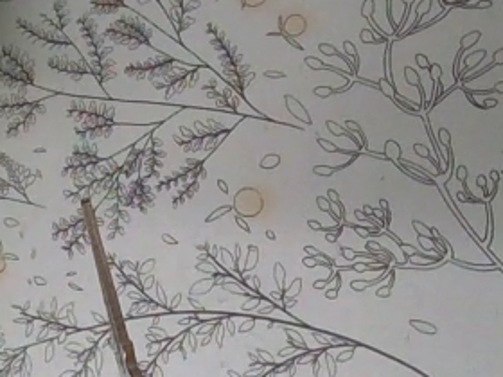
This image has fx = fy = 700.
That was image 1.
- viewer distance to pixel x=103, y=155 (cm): 23.0
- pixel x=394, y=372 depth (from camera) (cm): 19.8
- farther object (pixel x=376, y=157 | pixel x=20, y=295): pixel x=20, y=295
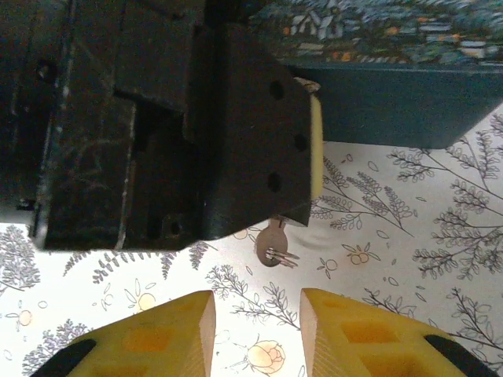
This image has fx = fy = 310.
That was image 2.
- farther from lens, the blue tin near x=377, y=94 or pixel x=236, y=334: pixel x=236, y=334
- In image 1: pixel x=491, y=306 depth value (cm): 19.2
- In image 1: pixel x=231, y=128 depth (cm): 21.7
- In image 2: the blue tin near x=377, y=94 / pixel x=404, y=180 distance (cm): 6.5
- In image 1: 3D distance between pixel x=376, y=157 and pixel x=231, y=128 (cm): 4.4
